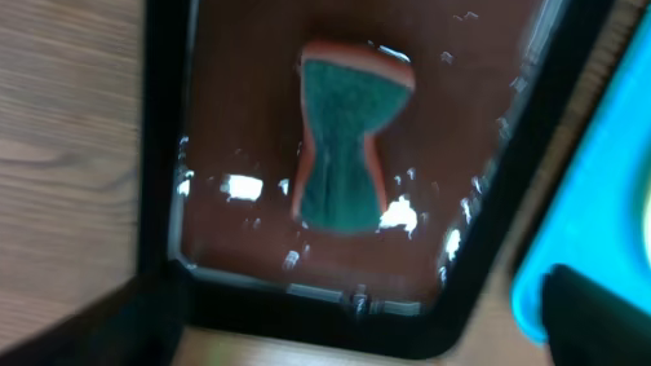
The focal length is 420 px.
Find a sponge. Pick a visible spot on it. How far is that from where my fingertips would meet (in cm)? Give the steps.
Where the fingertips would meet: at (362, 283), depth ≈ 9.5 cm
Sponge: at (357, 82), depth ≈ 19.1 cm
Forward = object depth - fingertip depth = 19.1 - 9.5 = 9.6 cm
Right of the fingertips ≈ -0.3 cm
Down from the fingertips ≈ -5.7 cm
Total distance = sqrt(forward^2 + right^2 + down^2) = sqrt(9.6^2 + (-0.3)^2 + (-5.7)^2) = 11.2 cm
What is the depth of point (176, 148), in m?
0.230
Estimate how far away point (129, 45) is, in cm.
21.2
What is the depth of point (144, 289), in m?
0.077
